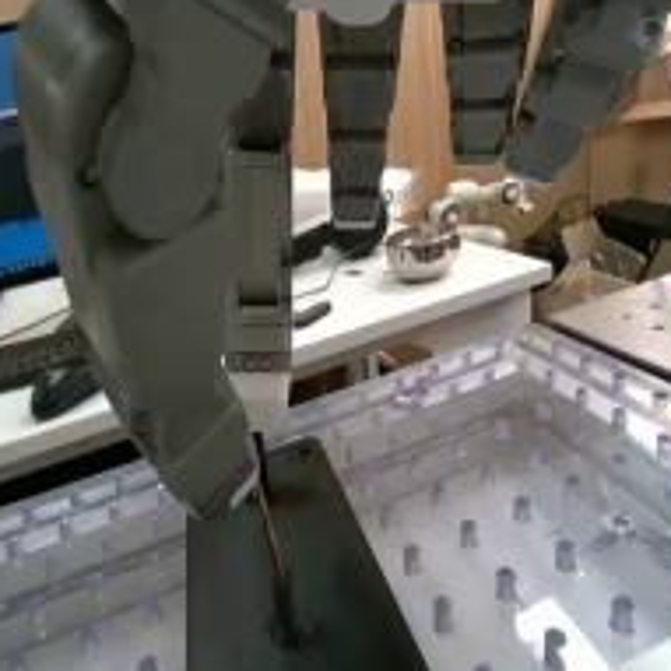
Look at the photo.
Query: In this image, is the dark plate at (346,669) over 22 centimetres away from the camera? (yes/no)
Result: no
Query: Depth reading at the point at (546,328), in centimeters? Don't use digits.
Result: thirty-three centimetres
Query: the camera and the point at (36,595) more than 40 centimetres apart? (yes/no)
Result: no
Query: what is distance of the point at (567,539) to the camera
In centimeters, please. Don't use digits.
Result: eighteen centimetres
Query: Do you think the point at (307,117) or the point at (570,300) is closer to the camera?
Result: the point at (570,300)
Query: distance camera the point at (310,493)
In centimeters, please. Don't use digits.
Result: twenty-one centimetres
Query: Can you tell if the point at (613,595) is more than 7.3 centimetres away from the camera? (yes/no)
Result: yes
